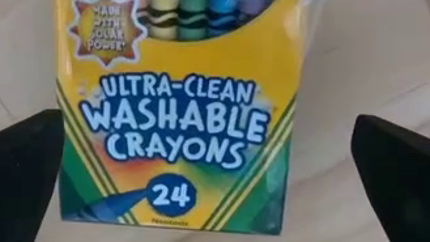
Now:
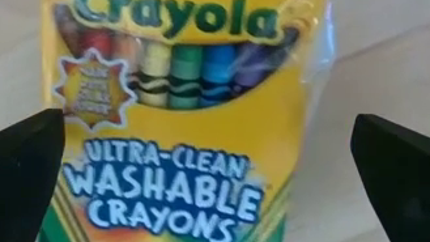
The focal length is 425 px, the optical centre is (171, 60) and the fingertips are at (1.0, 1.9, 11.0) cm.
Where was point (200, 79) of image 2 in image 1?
[207, 10]
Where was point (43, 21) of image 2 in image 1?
out of view
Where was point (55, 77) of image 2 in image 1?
[69, 18]
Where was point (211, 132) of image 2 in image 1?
[219, 61]
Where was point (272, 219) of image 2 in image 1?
[279, 139]
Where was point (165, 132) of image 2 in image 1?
[176, 64]
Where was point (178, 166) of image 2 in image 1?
[189, 95]
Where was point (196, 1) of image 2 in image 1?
out of view
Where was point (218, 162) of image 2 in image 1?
[227, 89]
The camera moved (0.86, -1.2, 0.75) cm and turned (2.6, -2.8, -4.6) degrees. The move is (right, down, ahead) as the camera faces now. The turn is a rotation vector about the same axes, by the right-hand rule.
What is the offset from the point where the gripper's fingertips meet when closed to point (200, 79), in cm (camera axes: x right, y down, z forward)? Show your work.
Match in image 1: (207, 10)
Lens distortion: small
With the camera's turn undone = (207, 10) rotated by (-2.6, 2.8, 4.6) degrees = (231, 33)
Parallax in y = 33 − 79 = -46 px
Pixels from centre = 33 − 60 = -27 px
Depth = (focal length × move down − pixels from centre × move ahead) / parallax = (425 × (-1.2) − (-27) × 0.75) / (-46) = (-510 − (-20.25)) / (-46) = -489.75 / (-46) = 10.6 cm
Right of the camera = (x − centre x) × depth / focal length = (200 − 171) × 10.6 / 425 = 0.7 cm
Down from the camera = (y − centre y) × depth / focal length = (79 − 60) × 10.6 / 425 = 0.5 cm
Offset = (right, down, depth) − fingertips = (0.7, 0.5, 10.6) − (1.0, 1.9, 11.0) = (-0.3, -1.4, -0.4) cm
If I closed now, would that point be between the fingertips? maybe
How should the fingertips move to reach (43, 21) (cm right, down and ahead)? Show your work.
Match in image 1: out of view, so can't triangulate
Depth ≈ 10.8 cm
Right of the camera = (x − centre x) × depth / focal length = (43 − 171) × 10.8 / 425 = -3.3 cm
Down from the camera = (y − centre y) × depth / focal length = (21 − 60) × 10.8 / 425 = -1.0 cm
Offset = (right, down, depth) − fingertips = (-3.3, -1.0, 10.8) − (1.0, 1.9, 11.0) = (-4.3, -2.9, -0.2) cm
If I closed now, would that point be between the fingertips? no
